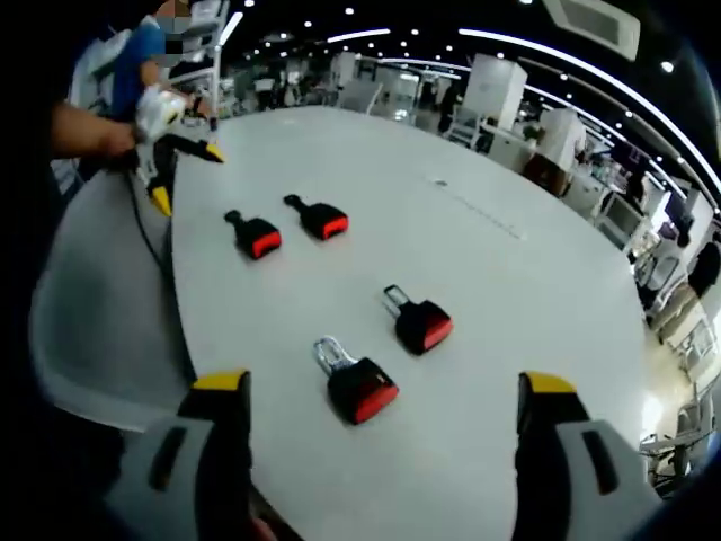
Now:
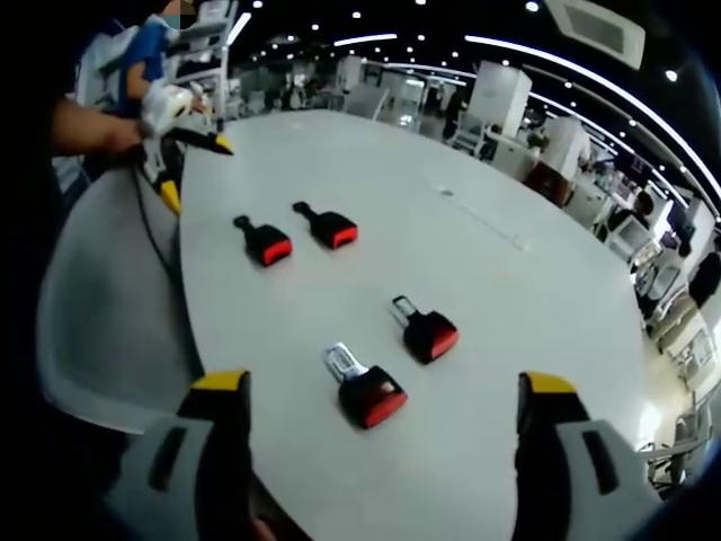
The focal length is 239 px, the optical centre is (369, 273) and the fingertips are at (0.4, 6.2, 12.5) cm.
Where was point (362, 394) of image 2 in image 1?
[351, 387]
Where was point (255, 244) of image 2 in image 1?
[245, 237]
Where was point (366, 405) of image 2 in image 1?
[356, 399]
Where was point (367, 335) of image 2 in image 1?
[358, 326]
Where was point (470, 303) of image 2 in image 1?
[464, 293]
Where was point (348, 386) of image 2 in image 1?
[337, 378]
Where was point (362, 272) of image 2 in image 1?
[352, 262]
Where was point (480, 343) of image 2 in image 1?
[475, 333]
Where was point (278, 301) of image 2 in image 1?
[267, 294]
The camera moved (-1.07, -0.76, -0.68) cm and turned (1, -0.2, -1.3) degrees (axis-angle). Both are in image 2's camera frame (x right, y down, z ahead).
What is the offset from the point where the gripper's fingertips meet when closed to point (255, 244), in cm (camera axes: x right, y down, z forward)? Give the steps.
Match in image 1: (245, 237)
Lens distortion: small
Corrected for the turn = (245, 237) rotated by (-1, 0.2, 1.3) degrees = (247, 239)
Shift in x = 247 - 255 = -8 px, too small to triangulate
Depth by eye: about 30.4 cm
Right of the camera: about -15.9 cm
Down from the camera: about -4.1 cm
Offset = (right, down, depth) - fingertips = (-15.9, -4.1, 30.4) - (0.4, 6.2, 12.5) = (-16.3, -10.3, 17.9) cm
Between the fingers? no
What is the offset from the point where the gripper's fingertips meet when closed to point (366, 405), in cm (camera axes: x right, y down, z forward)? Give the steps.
Match in image 1: (356, 399)
Lens distortion: too large to triangulate
Depth by eye: about 18.4 cm
Right of the camera: about -0.2 cm
Down from the camera: about 11.4 cm
Offset = (right, down, depth) - fingertips = (-0.2, 11.4, 18.4) - (0.4, 6.2, 12.5) = (-0.6, 5.2, 5.9) cm
Between the fingers? no
